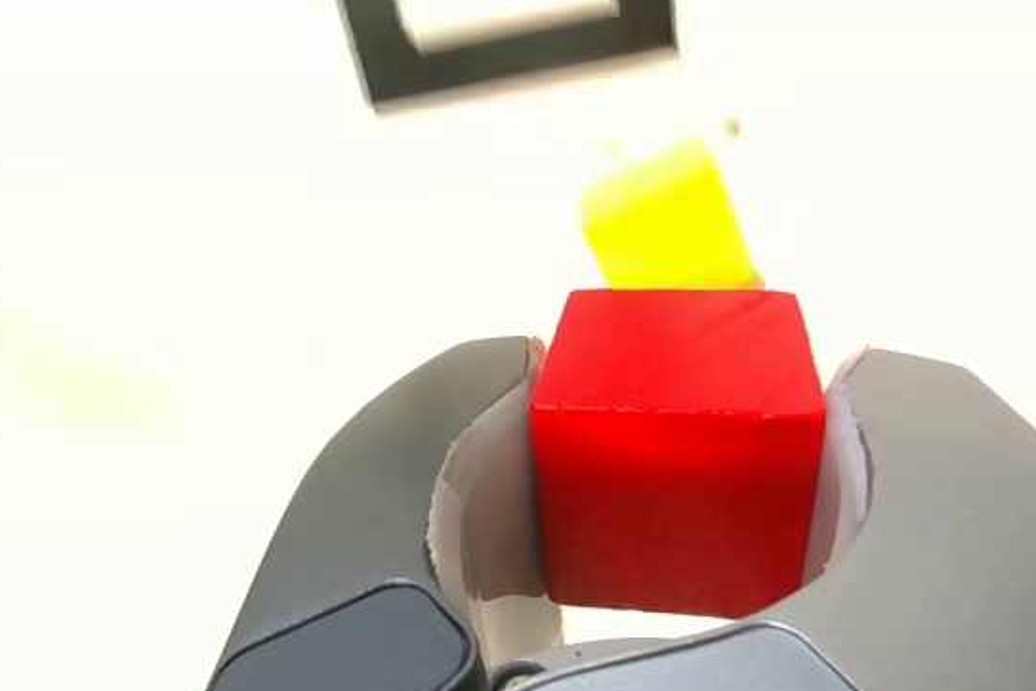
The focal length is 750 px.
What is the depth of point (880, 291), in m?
0.254
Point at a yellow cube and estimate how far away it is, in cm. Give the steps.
Position in the image: (670, 218)
Opposite edges: (594, 256), (733, 208)
Size in the image = √((733 − 594)² + (256 − 208)²) = 147 px
True size ≈ 4.0 cm
Distance from the camera = focal length × true size ÷ size in the image = 750 × 4.0 ÷ 147 = 20.4 cm
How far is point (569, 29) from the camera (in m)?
0.219
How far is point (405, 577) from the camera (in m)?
0.076
